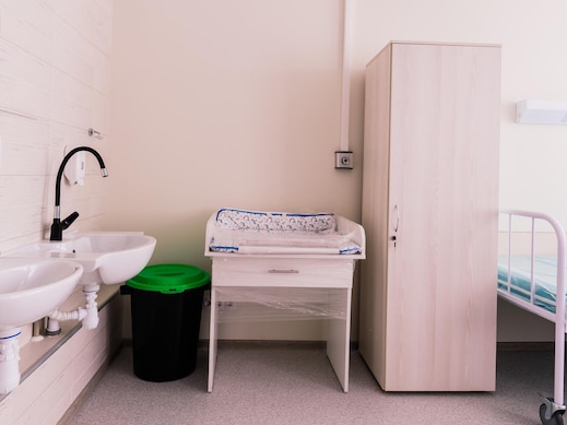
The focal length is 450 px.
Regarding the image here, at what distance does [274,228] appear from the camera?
8.51 feet

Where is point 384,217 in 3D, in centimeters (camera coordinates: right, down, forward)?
(51, 3, 226)

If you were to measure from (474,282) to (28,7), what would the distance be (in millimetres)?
2260

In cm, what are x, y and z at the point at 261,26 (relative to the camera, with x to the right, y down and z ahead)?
(-13, -112, 270)

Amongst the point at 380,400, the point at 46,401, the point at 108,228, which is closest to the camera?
the point at 46,401

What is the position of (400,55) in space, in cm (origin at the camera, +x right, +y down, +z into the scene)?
(57, -76, 216)

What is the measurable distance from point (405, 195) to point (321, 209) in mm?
679

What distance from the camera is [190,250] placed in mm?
2721

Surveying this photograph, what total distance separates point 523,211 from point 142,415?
78.3 inches

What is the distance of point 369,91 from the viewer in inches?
100

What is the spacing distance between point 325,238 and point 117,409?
124 centimetres

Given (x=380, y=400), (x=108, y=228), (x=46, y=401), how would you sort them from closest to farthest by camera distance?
1. (x=46, y=401)
2. (x=380, y=400)
3. (x=108, y=228)

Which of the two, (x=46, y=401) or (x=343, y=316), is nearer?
(x=46, y=401)

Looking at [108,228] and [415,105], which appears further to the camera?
[108,228]

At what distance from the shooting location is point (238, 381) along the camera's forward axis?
2.32 metres

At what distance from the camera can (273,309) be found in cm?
248

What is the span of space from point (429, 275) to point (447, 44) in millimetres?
1129

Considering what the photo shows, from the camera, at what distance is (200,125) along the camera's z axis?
2.70m

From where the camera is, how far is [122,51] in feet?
8.77

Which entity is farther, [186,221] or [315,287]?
[186,221]

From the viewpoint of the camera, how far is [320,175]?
2.74 m

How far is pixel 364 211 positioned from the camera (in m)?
2.64

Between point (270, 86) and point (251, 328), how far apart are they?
149 centimetres
